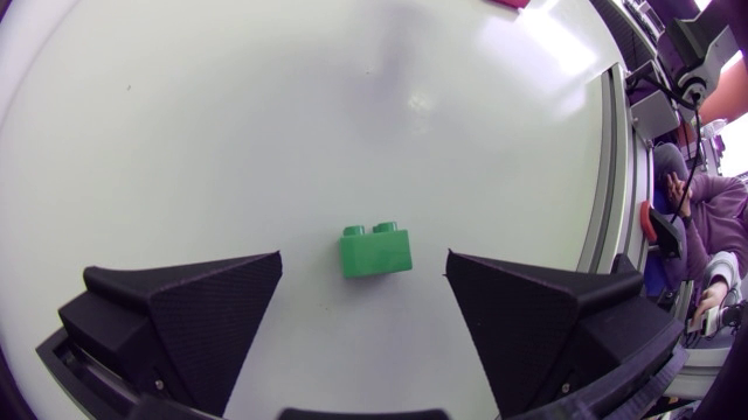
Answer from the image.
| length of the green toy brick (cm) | 3.0 |
